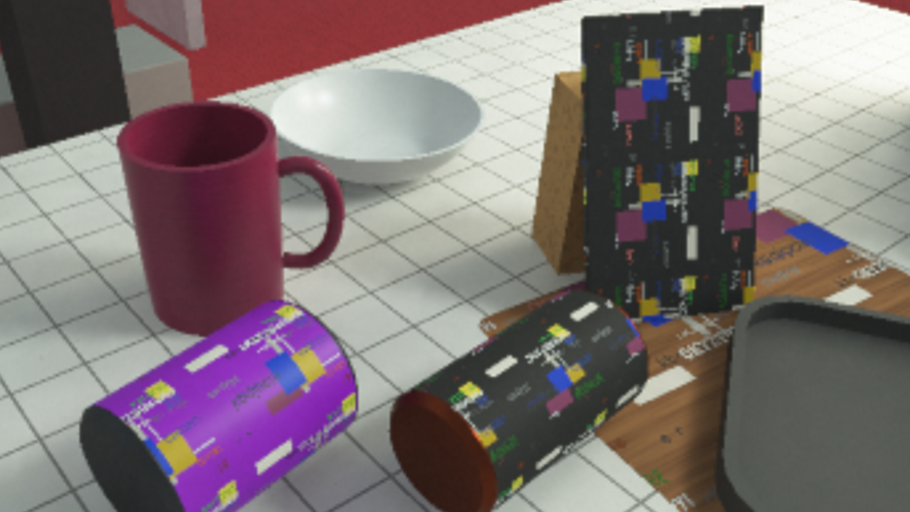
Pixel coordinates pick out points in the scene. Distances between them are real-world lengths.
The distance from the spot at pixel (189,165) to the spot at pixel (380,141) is 22 centimetres.
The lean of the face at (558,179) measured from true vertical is 0 deg.
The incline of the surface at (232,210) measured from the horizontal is 90 deg.
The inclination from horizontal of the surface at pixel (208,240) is 89 deg.
